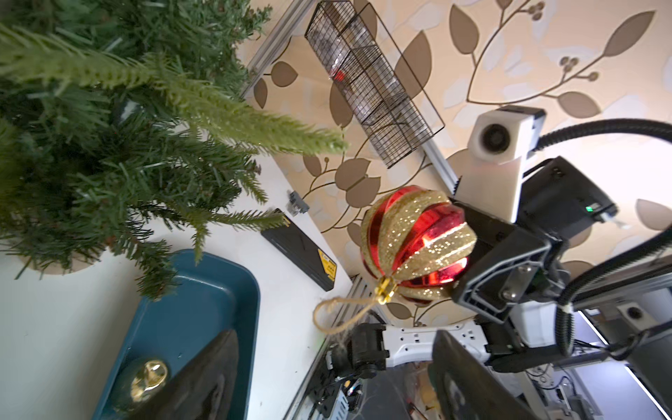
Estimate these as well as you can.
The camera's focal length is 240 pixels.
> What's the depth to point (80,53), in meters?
around 0.088 m
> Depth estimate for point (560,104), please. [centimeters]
around 52.6 cm
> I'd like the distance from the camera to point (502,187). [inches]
around 7.9 in
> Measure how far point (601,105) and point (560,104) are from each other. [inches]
around 2.8 in
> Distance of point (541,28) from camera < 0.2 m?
no
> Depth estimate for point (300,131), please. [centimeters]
around 10.8 cm
